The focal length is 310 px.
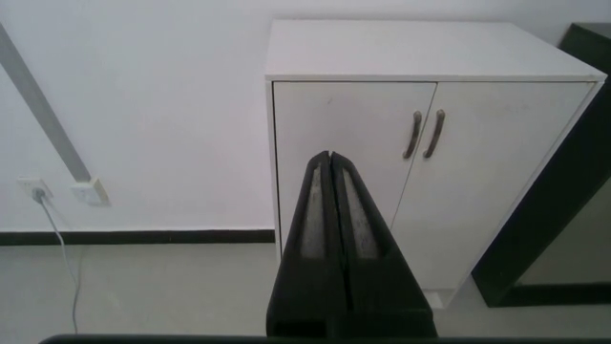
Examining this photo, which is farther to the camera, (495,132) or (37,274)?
(37,274)

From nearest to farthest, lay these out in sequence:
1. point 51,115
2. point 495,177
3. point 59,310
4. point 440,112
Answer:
point 440,112
point 495,177
point 51,115
point 59,310

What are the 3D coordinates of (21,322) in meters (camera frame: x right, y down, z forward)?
(-0.794, 0.411, 0.867)

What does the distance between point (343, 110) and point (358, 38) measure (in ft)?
0.505

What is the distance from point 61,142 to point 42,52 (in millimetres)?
224

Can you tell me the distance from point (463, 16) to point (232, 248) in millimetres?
897

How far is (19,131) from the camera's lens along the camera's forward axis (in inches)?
29.37

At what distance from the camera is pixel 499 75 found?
16.49 inches

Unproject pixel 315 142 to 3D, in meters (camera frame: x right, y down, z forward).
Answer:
(0.015, -0.050, 0.473)

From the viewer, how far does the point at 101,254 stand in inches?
39.82

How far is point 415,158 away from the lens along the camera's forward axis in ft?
1.684

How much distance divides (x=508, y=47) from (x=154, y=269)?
3.499 ft

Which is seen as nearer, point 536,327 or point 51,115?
point 51,115

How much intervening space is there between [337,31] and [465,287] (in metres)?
0.859

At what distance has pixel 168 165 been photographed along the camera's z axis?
0.834 meters

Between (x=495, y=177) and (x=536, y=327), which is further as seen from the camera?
(x=536, y=327)

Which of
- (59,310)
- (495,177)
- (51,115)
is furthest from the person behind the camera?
(59,310)

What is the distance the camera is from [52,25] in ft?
1.946

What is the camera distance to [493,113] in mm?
461

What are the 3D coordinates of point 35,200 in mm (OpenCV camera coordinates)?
(-774, 71, 887)

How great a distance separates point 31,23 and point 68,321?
0.768 meters

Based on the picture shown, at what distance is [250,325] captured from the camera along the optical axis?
871mm

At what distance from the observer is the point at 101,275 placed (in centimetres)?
96.3
